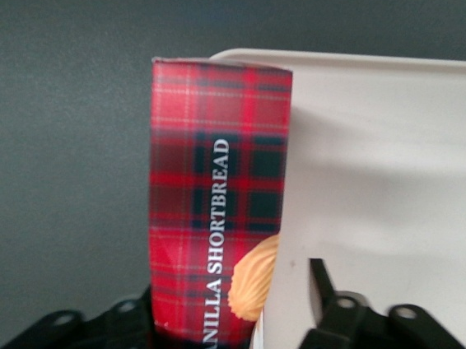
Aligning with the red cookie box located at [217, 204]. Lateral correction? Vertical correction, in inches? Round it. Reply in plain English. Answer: Centering the claw on the red cookie box located at [217, 204] means moving it 0 inches left and 2 inches up.
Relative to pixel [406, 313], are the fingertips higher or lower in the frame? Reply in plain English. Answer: In the frame, the fingertips appear higher than pixel [406, 313].
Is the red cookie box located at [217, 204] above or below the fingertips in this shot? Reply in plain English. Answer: In the shot, the red cookie box located at [217, 204] is above the fingertips.
